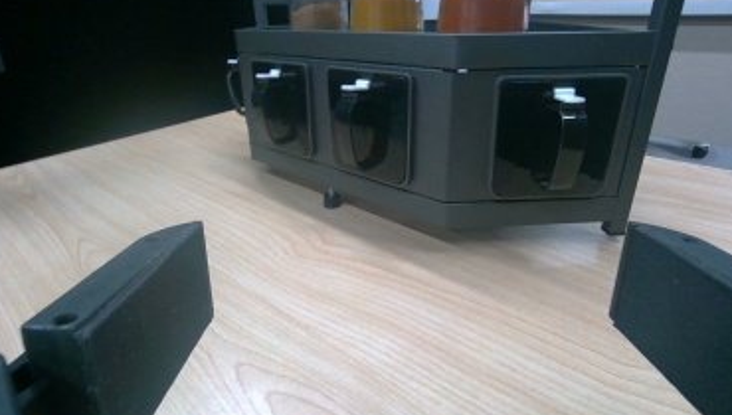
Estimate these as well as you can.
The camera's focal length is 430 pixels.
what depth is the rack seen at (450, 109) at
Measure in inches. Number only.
11.8
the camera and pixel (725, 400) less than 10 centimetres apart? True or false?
True
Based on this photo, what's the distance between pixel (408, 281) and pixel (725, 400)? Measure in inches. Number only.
9.9
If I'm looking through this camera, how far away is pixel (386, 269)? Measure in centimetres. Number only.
33.6
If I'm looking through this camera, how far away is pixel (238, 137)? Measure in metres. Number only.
0.684
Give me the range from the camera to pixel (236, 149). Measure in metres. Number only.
0.627
